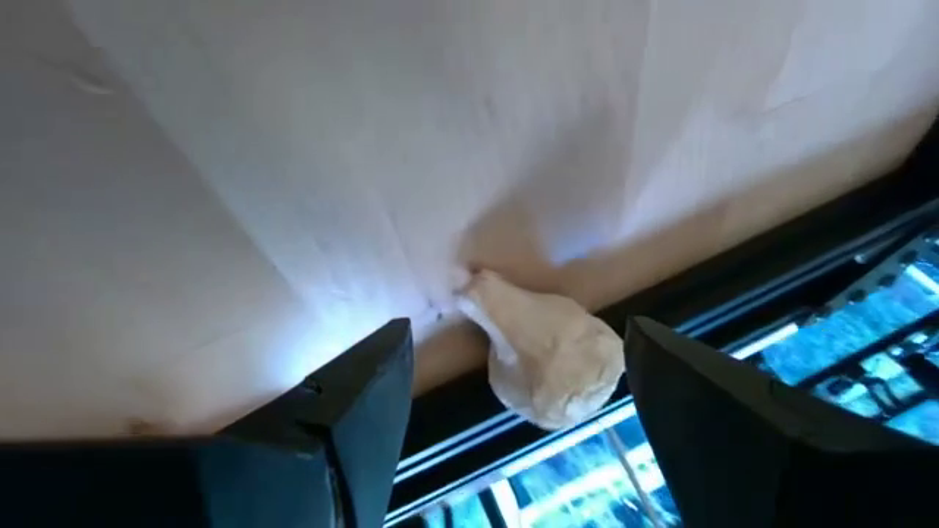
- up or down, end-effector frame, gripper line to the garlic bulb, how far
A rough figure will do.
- 2 cm down in the tool frame.
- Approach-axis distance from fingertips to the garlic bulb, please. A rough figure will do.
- 3 cm along the approach axis.
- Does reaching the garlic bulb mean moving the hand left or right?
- The answer is right.
